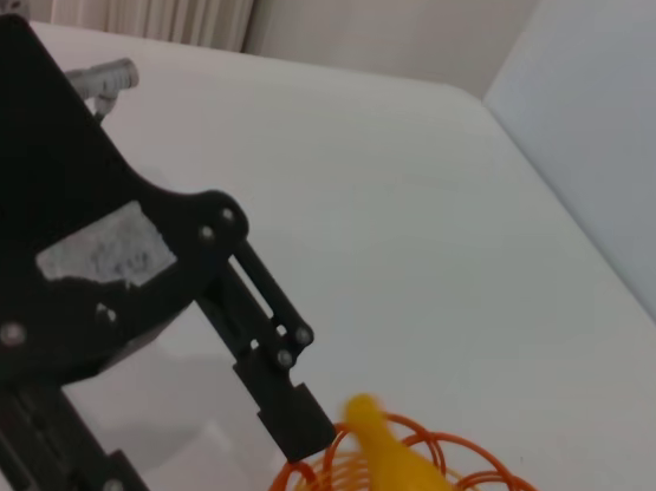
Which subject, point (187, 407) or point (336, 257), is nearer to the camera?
point (187, 407)

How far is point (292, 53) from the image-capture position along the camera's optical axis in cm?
130.3

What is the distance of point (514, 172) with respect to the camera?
0.536 meters

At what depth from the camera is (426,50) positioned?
2.972 ft

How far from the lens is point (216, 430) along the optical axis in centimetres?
29.5

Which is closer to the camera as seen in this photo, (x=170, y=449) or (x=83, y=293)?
(x=83, y=293)

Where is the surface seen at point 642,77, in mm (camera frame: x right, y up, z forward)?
(208, 111, 474)

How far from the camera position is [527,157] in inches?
22.36

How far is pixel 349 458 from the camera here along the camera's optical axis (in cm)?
27.7

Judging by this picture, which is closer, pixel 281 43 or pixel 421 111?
pixel 421 111

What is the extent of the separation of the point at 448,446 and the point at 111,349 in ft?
0.703

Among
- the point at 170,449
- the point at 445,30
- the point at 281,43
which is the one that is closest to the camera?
the point at 170,449

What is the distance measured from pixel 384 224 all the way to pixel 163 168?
13.4 cm

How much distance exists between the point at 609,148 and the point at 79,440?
44.3cm

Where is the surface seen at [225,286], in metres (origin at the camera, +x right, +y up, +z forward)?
(-0.026, -0.010, 0.184)

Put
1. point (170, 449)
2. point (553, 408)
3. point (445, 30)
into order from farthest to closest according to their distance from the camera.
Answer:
1. point (445, 30)
2. point (553, 408)
3. point (170, 449)

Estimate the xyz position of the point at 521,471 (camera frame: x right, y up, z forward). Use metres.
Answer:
(0.088, -0.103, 0.328)

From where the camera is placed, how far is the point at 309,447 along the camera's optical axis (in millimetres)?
188

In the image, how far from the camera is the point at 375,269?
1.314 feet

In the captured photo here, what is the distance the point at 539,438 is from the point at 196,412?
16.6cm

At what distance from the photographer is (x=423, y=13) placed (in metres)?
0.912

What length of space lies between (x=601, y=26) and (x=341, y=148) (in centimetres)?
20.7

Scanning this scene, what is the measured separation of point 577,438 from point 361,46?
2.698 ft
